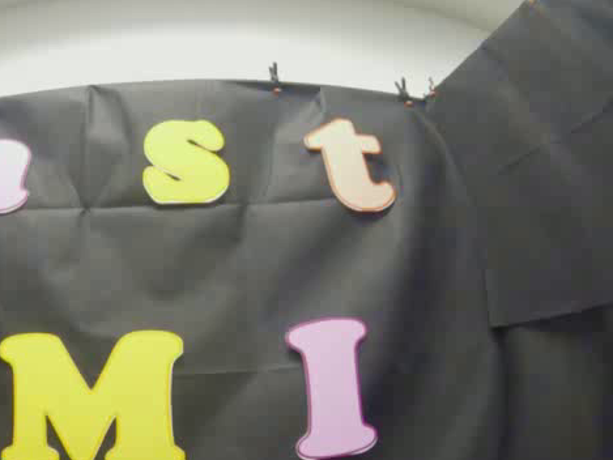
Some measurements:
<question>distance camera the surface at (307,392)
(in inches) Just the number.</question>
<answer>28.4</answer>
<question>Which lies at the greater depth: the surface at (77,39) or the surface at (268,208)?</question>
<answer>surface at (77,39)</answer>
<question>If I'm looking through this camera, how far away is the surface at (294,314)? (in inches) Just the number.</question>
<answer>30.9</answer>
<question>In three-dimensional space, how far apart are the surface at (307,392) and the surface at (220,275)? (in inches) Just the number.</question>
<answer>11.4</answer>
